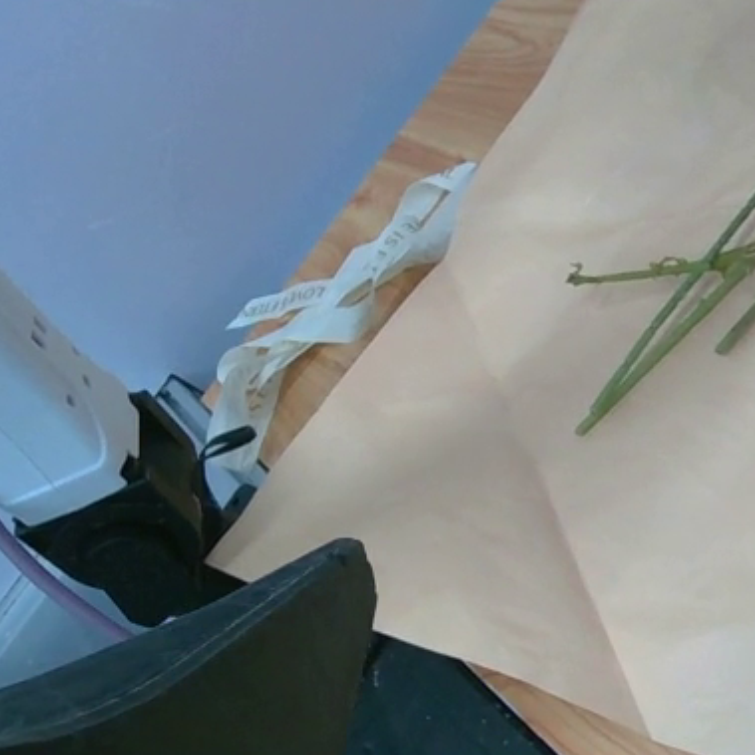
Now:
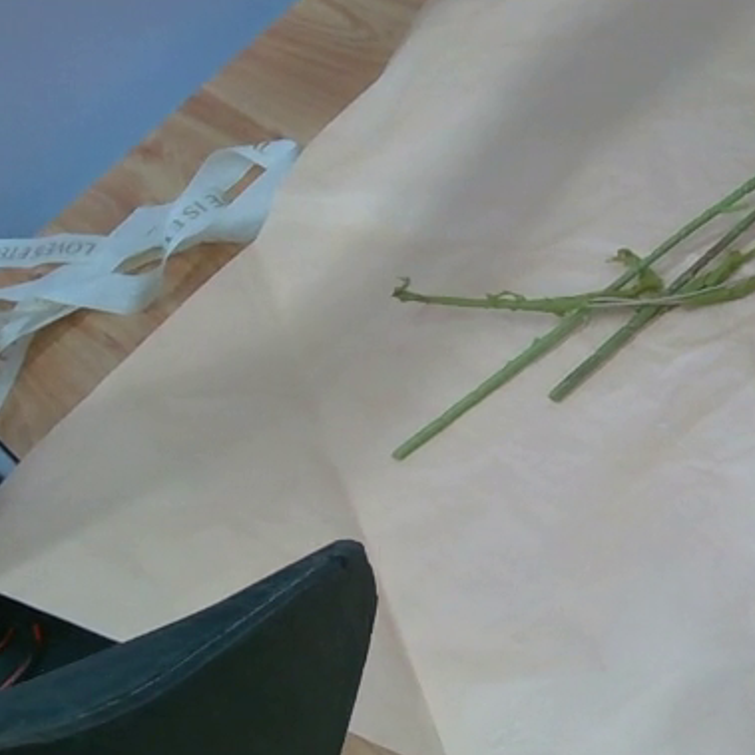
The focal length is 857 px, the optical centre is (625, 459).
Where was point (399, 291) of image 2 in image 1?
[572, 277]
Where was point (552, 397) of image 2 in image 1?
[719, 352]
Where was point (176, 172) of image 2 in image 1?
[381, 211]
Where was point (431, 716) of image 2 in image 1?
[624, 675]
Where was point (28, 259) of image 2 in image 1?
[278, 310]
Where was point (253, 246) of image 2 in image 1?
[443, 261]
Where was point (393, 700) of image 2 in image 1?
[588, 663]
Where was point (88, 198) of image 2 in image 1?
[317, 249]
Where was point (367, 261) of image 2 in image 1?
[542, 256]
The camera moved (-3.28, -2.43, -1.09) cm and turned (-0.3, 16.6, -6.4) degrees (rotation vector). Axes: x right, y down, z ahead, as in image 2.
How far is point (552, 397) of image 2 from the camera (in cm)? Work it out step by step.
In image 1: (719, 352)
Lens distortion: small
Without the rotation = (719, 352) rotated by (0.3, -16.6, 6.4) degrees = (481, 344)
Parallax in x = 481 - 552 = -71 px
Pixels from centre = 481 - 625 = -144 px
Depth = (focal length · move right - pixels from centre · move ahead) / parallax = (857 · (-3.28) - (-144) · (-1.09)) / (-71) = (-2810.96 - 156.96) / (-71) = -2967.92 / (-71) = 41.8 cm
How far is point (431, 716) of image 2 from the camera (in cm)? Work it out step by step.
In image 1: (624, 675)
Lens distortion: small
Without the rotation = (624, 675) rotated by (0.3, -16.6, 6.4) degrees = (343, 665)
Parallax in x = 343 - 431 = -88 px
Pixels from centre = 343 - 625 = -282 px
Depth = (focal length · move right - pixels from centre · move ahead) / parallax = (857 · (-3.28) - (-282) · (-1.09)) / (-88) = (-2810.96 - 307.38) / (-88) = -3118.34 / (-88) = 35.4 cm
